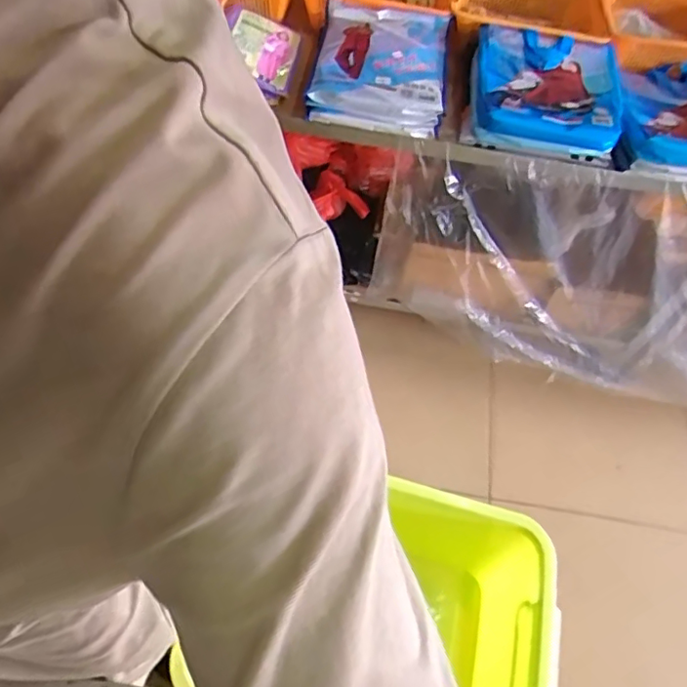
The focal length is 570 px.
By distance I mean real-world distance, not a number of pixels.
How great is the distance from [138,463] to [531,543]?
2.813 feet

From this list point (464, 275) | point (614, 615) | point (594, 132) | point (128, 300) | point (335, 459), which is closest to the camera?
point (128, 300)

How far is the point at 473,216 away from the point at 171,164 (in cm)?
120.7

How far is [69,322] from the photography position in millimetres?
156

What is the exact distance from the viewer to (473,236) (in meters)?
1.341

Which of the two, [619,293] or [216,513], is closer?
[216,513]

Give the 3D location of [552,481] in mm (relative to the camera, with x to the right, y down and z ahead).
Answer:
(713, 471, 1941)

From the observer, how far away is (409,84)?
3.813 ft

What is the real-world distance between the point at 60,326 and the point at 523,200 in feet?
3.938

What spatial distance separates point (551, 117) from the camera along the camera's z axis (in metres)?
1.130

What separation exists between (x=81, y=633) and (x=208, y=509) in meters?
0.467

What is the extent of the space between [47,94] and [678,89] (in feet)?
4.701

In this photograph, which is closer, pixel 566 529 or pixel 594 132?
pixel 594 132

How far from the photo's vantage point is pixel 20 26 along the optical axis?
5.99 inches

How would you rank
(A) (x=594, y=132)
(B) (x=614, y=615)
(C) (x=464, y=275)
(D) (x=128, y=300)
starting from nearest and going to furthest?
(D) (x=128, y=300)
(A) (x=594, y=132)
(C) (x=464, y=275)
(B) (x=614, y=615)

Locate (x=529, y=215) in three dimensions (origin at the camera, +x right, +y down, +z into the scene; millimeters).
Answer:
(414, -286, 1267)

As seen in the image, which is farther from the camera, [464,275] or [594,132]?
[464,275]

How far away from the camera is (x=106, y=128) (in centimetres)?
15.1

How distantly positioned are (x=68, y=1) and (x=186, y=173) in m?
0.055

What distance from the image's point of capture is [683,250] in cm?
137.1

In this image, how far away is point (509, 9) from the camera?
1519mm

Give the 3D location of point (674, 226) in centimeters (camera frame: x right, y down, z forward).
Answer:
(79.2, -27.9, 136.1)

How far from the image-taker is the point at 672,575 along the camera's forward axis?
1618 millimetres
